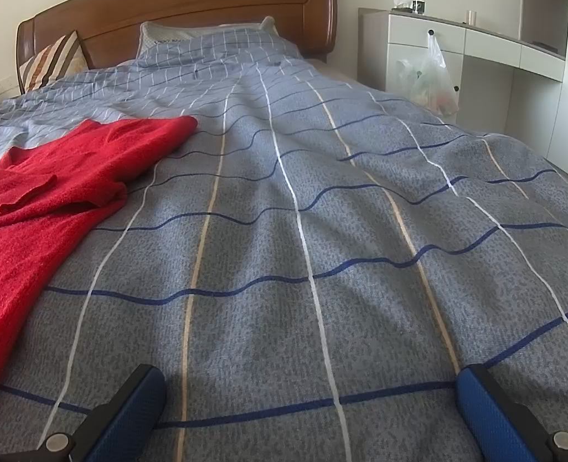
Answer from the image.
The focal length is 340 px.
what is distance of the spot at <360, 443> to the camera about 0.072 meters
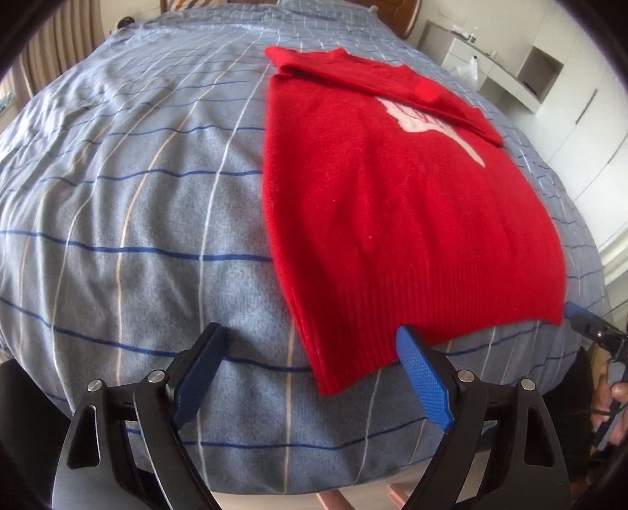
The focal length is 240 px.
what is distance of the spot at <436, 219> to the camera about 0.127 meters
